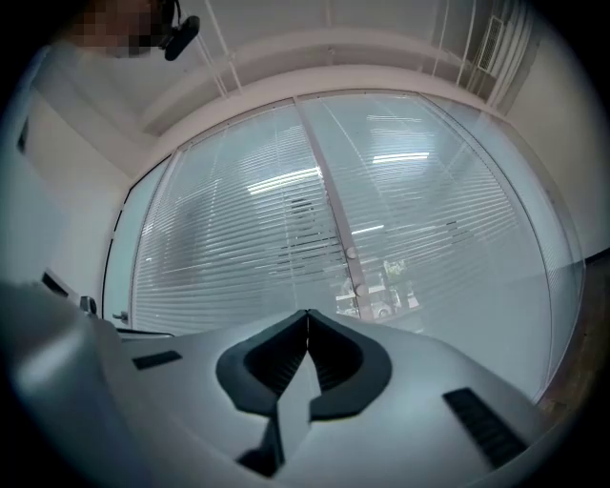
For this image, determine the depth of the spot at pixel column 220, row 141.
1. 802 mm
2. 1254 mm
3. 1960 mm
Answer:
1
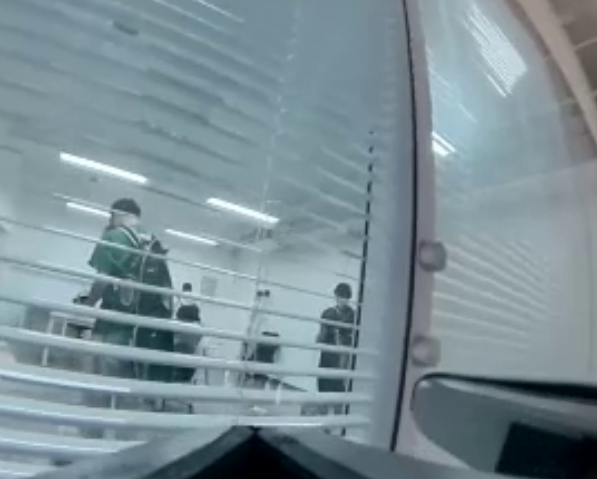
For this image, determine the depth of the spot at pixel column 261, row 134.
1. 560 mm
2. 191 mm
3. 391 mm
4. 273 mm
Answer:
4
